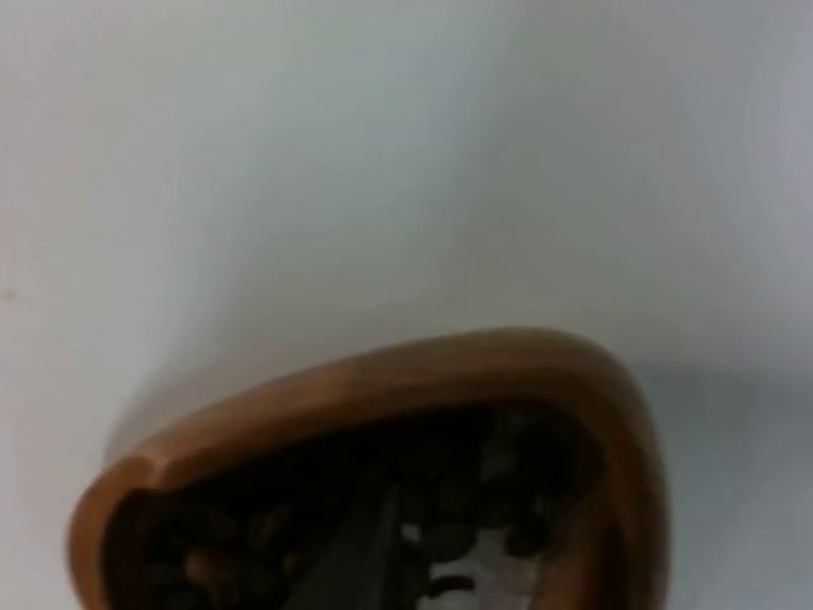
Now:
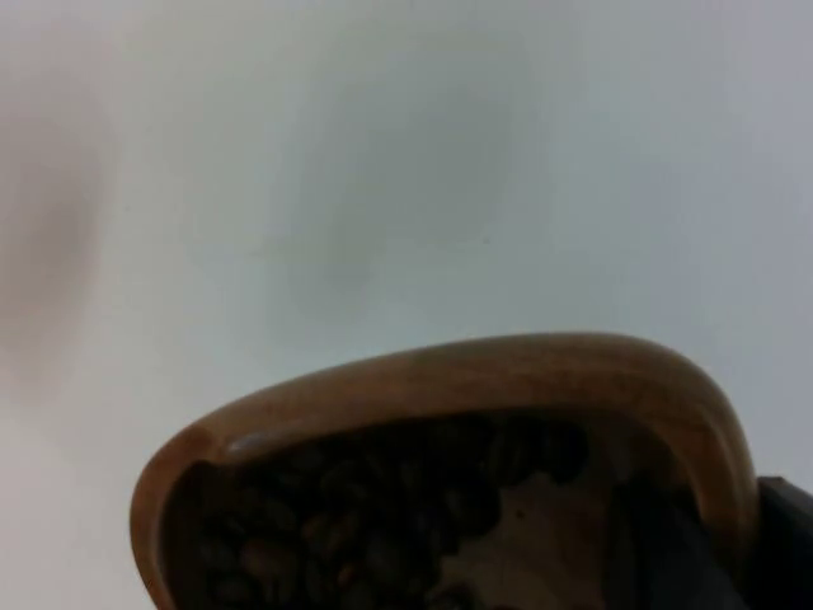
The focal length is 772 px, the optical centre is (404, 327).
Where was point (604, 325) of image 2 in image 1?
out of view
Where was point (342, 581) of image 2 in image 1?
moved
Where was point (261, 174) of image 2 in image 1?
[323, 244]
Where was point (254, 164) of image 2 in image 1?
[308, 217]
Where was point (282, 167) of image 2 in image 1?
[378, 228]
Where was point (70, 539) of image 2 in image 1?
out of view
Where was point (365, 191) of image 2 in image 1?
[583, 303]
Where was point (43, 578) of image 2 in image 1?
out of view
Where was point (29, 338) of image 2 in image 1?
out of view
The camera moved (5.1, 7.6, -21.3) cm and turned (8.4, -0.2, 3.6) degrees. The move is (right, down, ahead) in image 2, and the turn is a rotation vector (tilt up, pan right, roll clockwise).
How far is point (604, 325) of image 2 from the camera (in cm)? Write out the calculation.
Match in image 1: out of view, so can't triangulate
Depth ≈ 34.6 cm
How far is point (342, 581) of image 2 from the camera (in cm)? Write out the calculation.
Match in image 1: it moved, so can't triangulate
Depth ≈ 12.6 cm
